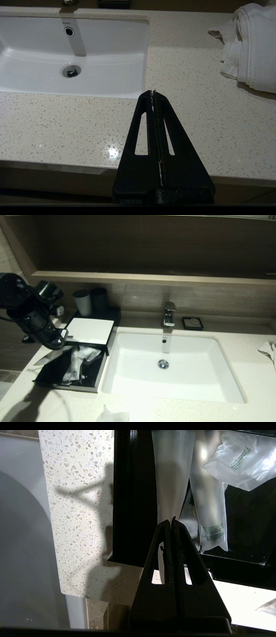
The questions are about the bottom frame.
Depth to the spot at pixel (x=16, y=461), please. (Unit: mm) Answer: About 492 mm.
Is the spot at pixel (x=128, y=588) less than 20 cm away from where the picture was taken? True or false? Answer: False.
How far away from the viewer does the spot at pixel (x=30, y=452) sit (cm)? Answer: About 47.6 cm.
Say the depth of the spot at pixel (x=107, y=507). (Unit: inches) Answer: About 9.8 in.
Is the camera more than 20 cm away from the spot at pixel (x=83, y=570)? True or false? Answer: True.
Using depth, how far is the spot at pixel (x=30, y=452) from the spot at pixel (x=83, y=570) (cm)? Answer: About 35.2 cm.
